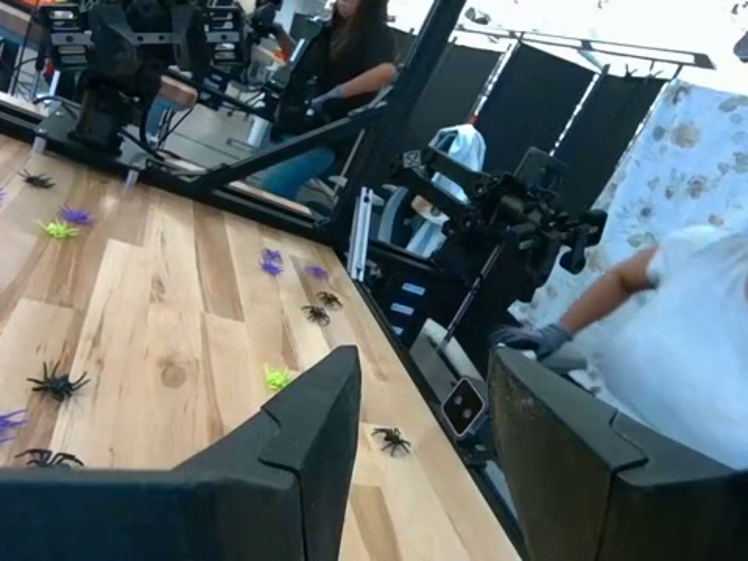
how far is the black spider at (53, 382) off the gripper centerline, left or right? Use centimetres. 21.8cm to the left.
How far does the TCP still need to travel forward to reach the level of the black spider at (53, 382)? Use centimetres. 17.8cm from the fingertips.
